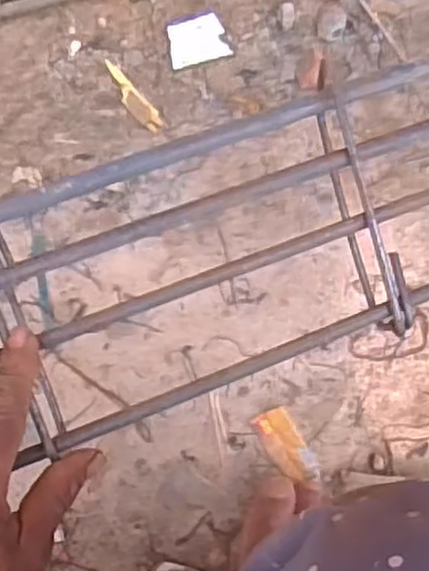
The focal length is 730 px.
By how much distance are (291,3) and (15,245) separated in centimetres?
29.0

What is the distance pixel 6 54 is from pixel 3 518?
0.41 metres

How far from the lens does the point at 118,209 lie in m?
0.57

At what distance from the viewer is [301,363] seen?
1.939 feet

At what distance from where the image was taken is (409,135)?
380mm

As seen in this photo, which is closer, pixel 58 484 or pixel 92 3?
pixel 58 484

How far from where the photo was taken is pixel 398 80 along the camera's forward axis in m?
0.38

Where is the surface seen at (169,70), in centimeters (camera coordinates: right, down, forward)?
(-3.5, -16.7, 59.5)

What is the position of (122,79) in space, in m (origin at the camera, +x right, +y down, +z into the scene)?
(-0.072, -0.158, 0.588)

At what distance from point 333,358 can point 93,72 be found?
0.29 meters

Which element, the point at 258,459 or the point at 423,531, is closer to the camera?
the point at 423,531

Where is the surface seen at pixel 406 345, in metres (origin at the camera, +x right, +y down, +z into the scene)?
(0.158, 0.051, 0.598)

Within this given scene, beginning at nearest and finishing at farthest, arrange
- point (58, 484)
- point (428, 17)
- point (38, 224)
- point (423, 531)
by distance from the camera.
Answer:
1. point (423, 531)
2. point (58, 484)
3. point (38, 224)
4. point (428, 17)

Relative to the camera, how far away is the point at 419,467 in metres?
0.59

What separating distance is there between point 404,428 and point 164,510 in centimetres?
20.9

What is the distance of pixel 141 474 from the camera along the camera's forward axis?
21.99 inches

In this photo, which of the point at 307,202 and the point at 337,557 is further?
the point at 307,202

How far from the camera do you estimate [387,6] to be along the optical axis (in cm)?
61.5

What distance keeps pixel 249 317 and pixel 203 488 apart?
14.1 cm

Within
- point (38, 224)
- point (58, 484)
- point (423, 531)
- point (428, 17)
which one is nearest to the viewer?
point (423, 531)

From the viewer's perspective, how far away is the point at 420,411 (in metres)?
0.60

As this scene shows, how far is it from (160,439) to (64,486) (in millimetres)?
234

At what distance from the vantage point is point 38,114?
0.58 meters
